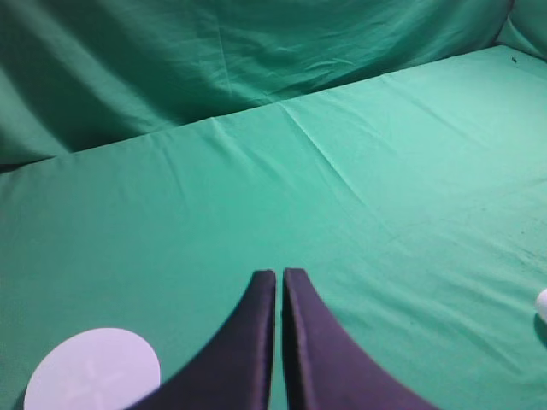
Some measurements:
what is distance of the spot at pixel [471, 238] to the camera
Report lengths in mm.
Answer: 521 millimeters
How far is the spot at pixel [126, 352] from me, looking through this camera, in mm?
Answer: 419 millimeters
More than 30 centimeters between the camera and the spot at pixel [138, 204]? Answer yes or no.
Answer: Yes
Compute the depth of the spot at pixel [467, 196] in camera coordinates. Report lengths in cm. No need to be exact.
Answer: 58 centimeters
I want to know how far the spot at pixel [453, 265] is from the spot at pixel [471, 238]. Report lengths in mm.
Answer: 52 millimeters
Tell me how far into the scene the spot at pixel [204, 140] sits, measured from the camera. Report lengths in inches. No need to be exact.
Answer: 27 inches
